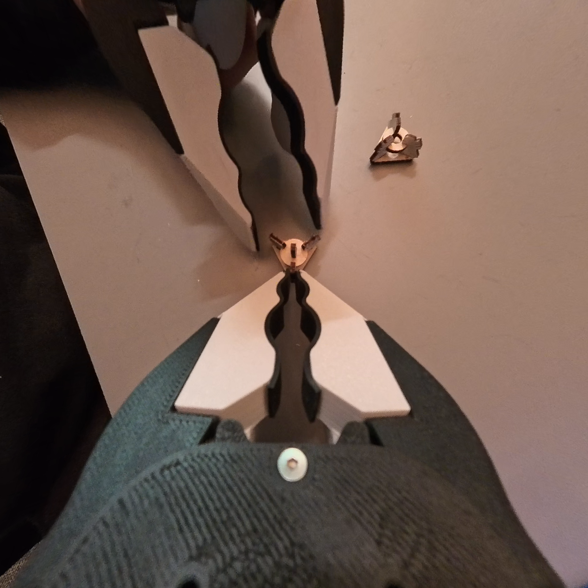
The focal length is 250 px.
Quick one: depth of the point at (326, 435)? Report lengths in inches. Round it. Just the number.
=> 6
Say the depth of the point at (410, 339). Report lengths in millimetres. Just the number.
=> 159
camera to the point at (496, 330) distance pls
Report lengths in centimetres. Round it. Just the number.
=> 16
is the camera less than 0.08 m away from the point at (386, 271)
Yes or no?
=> No.
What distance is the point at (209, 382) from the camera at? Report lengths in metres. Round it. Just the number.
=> 0.07
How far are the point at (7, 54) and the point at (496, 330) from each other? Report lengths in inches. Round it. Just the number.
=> 16
